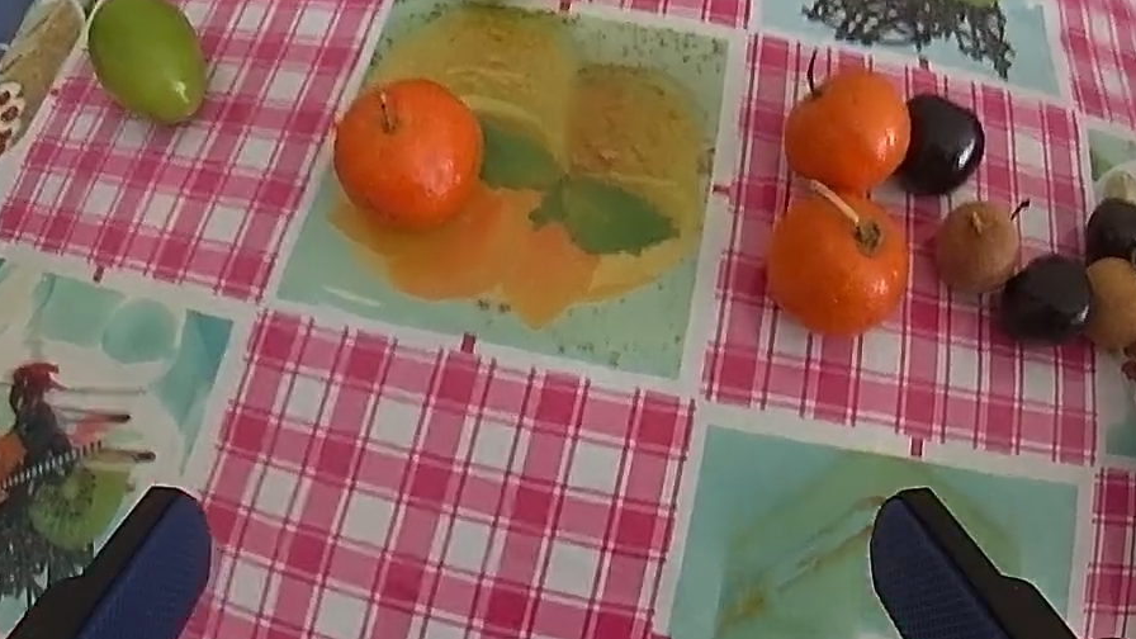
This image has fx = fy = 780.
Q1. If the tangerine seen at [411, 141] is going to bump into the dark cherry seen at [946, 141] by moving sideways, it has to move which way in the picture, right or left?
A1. Right

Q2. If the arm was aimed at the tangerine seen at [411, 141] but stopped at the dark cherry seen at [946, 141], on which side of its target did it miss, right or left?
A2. Right

